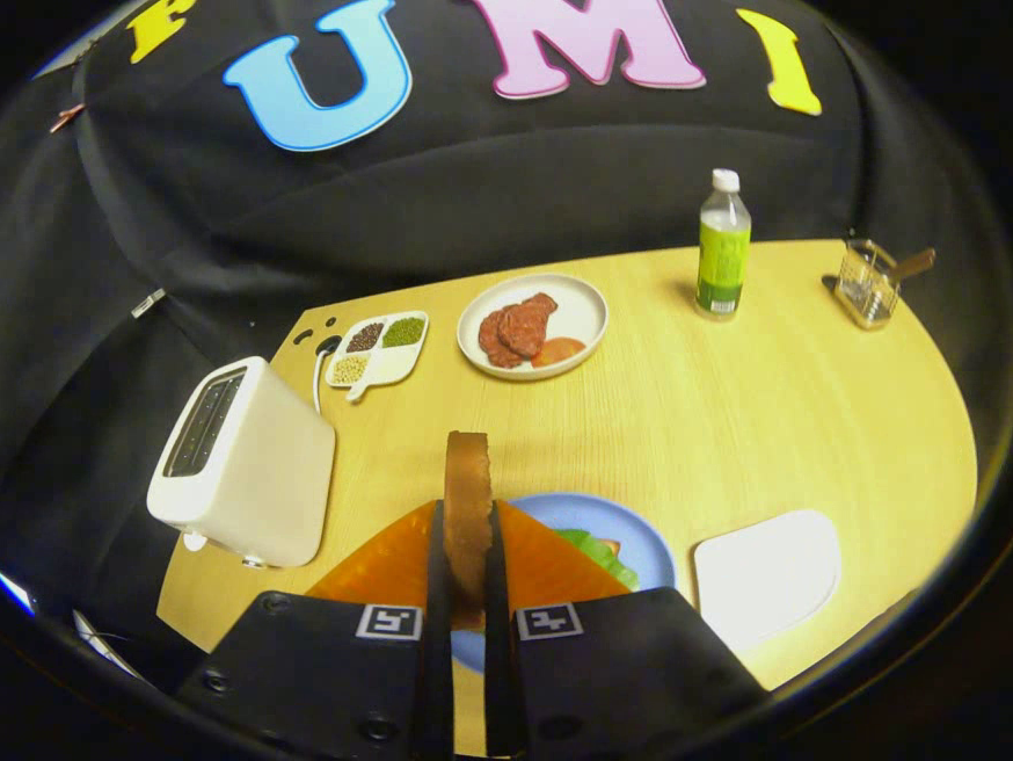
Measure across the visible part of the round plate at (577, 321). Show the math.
Real size ~ 20.0 cm
Opposite edges: (460, 347), (605, 306)
Apparent size = sqrt((605 - 460)**2 + (347 - 306)**2) = 151 px
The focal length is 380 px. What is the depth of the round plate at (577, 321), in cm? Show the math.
Depth = focal length * real size / apparent size = 380 * 20.0 / 151 = 50.3 cm
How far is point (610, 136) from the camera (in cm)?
45.2
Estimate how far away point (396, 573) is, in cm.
9.1
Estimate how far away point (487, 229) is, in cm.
60.2
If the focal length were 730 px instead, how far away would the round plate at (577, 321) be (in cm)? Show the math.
Depth = focal length * real size / apparent size = 730 * 20.0 / 151 = 96.7 cm
